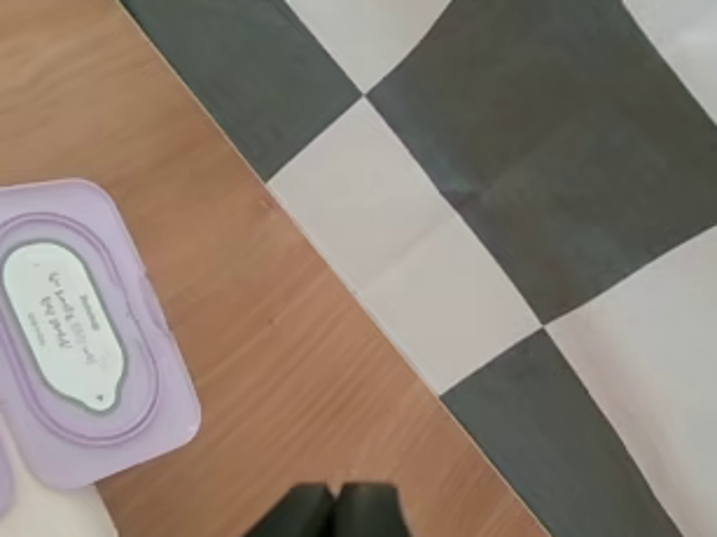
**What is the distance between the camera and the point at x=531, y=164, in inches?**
roughly 17.2 inches

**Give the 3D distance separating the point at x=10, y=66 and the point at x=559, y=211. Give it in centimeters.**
roughly 27.6 centimeters

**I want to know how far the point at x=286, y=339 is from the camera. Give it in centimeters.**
roughly 47.8 centimeters

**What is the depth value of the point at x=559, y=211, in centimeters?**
roughly 43.7 centimeters

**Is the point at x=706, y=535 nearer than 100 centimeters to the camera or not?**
yep

